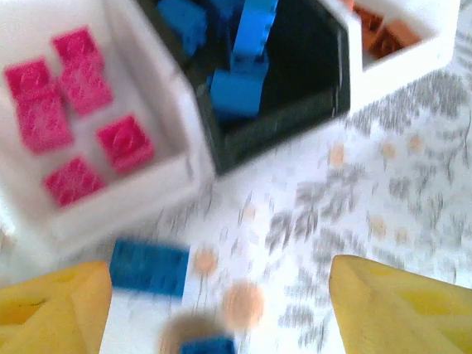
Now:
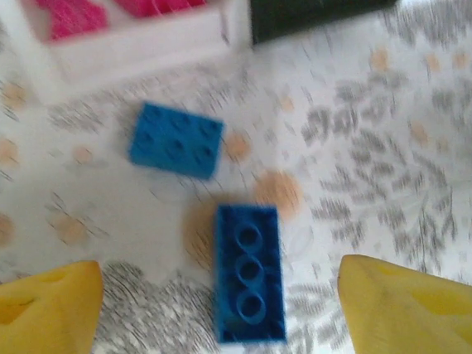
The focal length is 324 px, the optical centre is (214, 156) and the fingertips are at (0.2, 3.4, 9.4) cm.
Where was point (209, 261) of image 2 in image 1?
out of view
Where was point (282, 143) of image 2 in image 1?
[247, 252]
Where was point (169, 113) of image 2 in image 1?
[141, 247]
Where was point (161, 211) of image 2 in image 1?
[138, 333]
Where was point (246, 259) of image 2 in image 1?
out of view
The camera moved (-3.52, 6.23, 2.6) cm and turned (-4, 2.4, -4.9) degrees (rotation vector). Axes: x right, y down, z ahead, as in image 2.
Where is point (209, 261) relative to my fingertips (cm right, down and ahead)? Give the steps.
Same point in image 1: out of view, so can't triangulate
Depth ≈ 17.5 cm
Right of the camera = (x − centre x) × depth / focal length = (209 − 214) × 17.5 / 324 = -0.3 cm
Down from the camera = (y − centre y) × depth / focal length = (261 − 156) × 17.5 / 324 = 5.7 cm
Offset = (right, down, depth) − fingertips = (-0.3, 5.7, 17.5) − (0.2, 3.4, 9.4) = (-0.5, 2.3, 8.1) cm
Is that point where the fingertips would close? no
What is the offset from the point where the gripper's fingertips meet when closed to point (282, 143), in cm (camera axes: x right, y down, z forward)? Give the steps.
Same point in image 1: (247, 252)
Lens distortion: small
Corrected for the turn = (247, 252) rotated by (4, -2.4, 4.9) degrees = (226, 229)
Disparity in y = 229 − 143 = 86 px
Pixels from centre = 229 − 156 = 73 px
Depth = (focal length × move down − pixels from centre × move ahead) / disparity = (324 × 6.23 − 73 × 2.6) / 86 = (2018.52 − 189.8) / 86 = 1828.72 / 86 = 21.3 cm
Right of the camera = (x − centre x) × depth / focal length = (282 − 214) × 21.3 / 324 = 4.5 cm
Down from the camera = (y − centre y) × depth / focal length = (143 − 156) × 21.3 / 324 = -0.9 cm
Offset = (right, down, depth) − fingertips = (4.5, -0.9, 21.3) − (0.2, 3.4, 9.4) = (4.3, -4.3, 11.9) cm
Is that point where the fingertips would close? no
